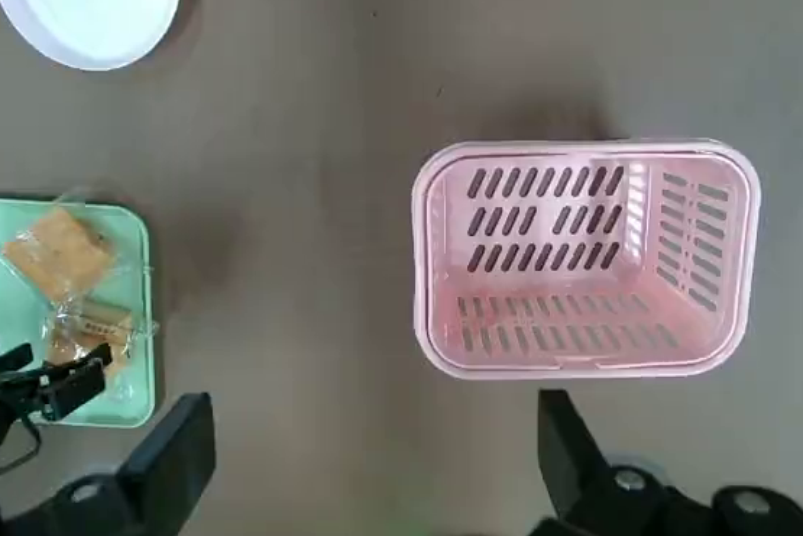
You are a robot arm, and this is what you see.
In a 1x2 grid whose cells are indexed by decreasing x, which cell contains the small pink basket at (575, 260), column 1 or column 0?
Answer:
column 0
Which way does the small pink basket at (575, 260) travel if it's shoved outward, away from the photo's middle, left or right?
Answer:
right
